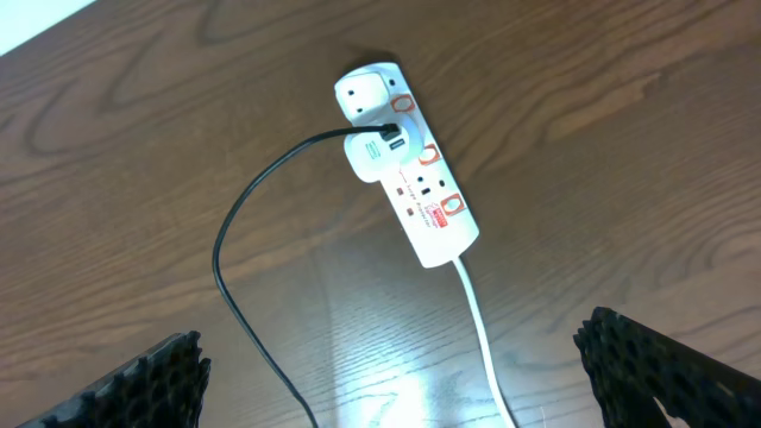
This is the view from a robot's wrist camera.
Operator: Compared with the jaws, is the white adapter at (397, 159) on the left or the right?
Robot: Right
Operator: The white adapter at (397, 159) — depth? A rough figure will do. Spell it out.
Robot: Thirty-four centimetres
